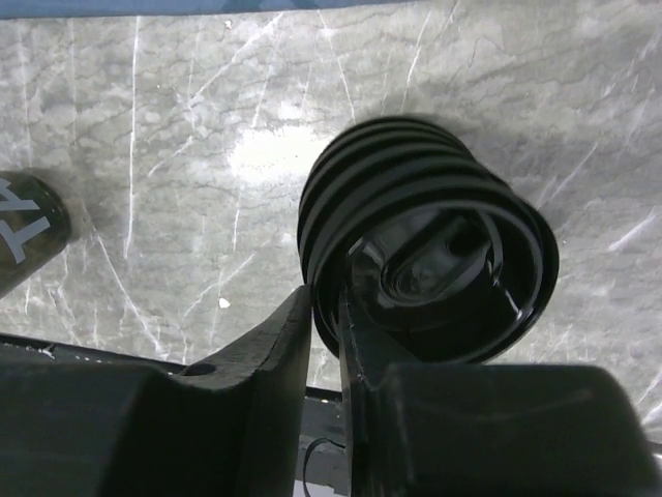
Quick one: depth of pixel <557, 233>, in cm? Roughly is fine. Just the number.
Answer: 21
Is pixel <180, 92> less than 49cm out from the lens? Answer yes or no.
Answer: Yes.
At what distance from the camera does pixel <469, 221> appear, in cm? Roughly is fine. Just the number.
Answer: 15
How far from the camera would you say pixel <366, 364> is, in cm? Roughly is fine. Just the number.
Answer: 8
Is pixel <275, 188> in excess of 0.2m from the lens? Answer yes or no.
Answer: Yes.
